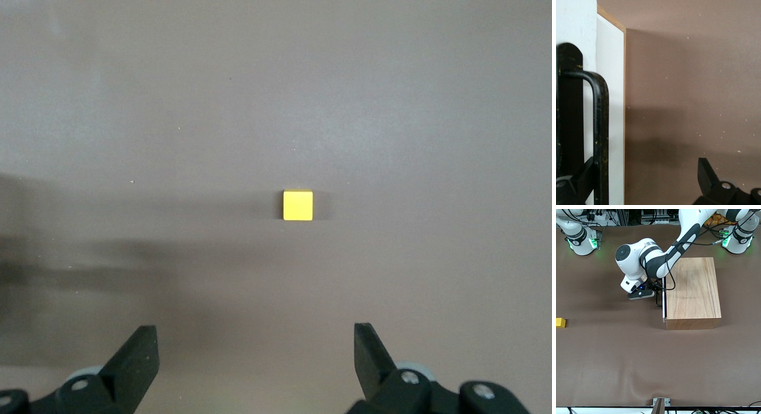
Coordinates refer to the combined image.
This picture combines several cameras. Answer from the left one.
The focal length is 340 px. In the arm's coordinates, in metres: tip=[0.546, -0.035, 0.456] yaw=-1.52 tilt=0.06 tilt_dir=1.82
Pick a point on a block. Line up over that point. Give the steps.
Block: pixel (300, 206)
Going straight down, the gripper lands at: (284, 211)
Error right in the picture: about 0.025 m
Error up in the picture: about 0.009 m
Picture right, in the arm's axes = (cos(yaw), sin(yaw)) = (cos(-1.52), sin(-1.52)) = (0.051, -0.999)
Picture up, in the arm's axes = (-sin(yaw), cos(yaw)) = (0.999, 0.051)
Move = error right * picture right + error up * picture up = 0.025 * (0.051, -0.999) + 0.009 * (0.999, 0.051) = (0.010, -0.025) m
Goal = tip + move = (0.546, -0.035) + (0.010, -0.025) = (0.556, -0.060) m
Length of the move = sqrt(0.010^2 + (-0.025)^2) = 0.027 m
Already lined up (within 0.02 m)? 0.027 >= 0.02, so no
